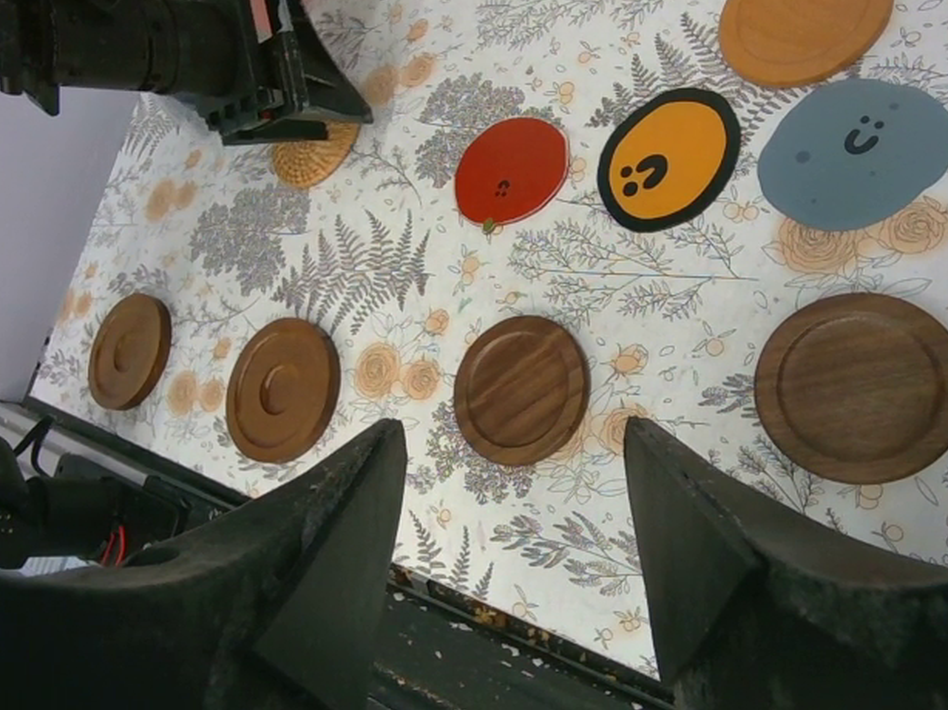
Q: Which item is farther from the fingertips of the robot's gripper, the dark wooden coaster at (281, 402) or the grey-blue coaster at (859, 152)?
A: the dark wooden coaster
Q: Tell me the move, in the camera's own directions (left/right, up/down, forward/back), that brings the orange black-rimmed coaster at (667, 159) to where the ringed mid-brown coaster at (863, 372) is.
A: right by 7.3 centimetres, then down by 12.1 centimetres, then back by 8.1 centimetres
